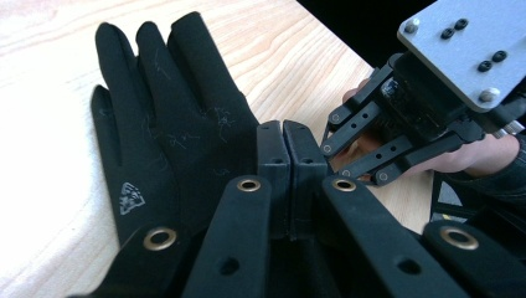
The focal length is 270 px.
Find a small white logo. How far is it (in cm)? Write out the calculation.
Position in the image: (132, 200)
Endpoints: (121, 187), (133, 208)
Span in the image = sqrt((133 - 121)**2 + (208 - 187)**2) = 24 px
Physical span ~ 1.3 cm
Depth = focal length * physical span / span in the image = 270 * 1.3 / 24 = 14.6 cm
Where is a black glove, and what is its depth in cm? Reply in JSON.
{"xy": [176, 122], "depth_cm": 18.2}
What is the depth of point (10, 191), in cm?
13.0
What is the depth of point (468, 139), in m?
0.155
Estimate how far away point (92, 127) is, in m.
0.164
